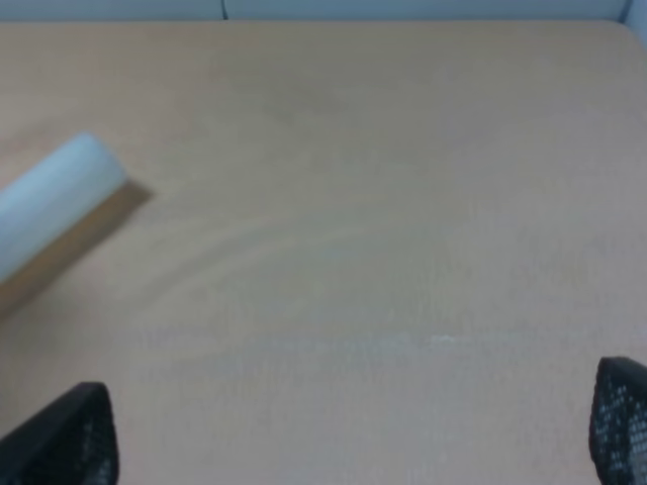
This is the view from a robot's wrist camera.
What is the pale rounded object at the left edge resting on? It is resting on a flat tan surface.
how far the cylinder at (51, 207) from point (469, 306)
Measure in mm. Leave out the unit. 287
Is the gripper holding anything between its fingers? No, nothing is visible between the gripper's fingers.
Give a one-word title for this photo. Tabletop
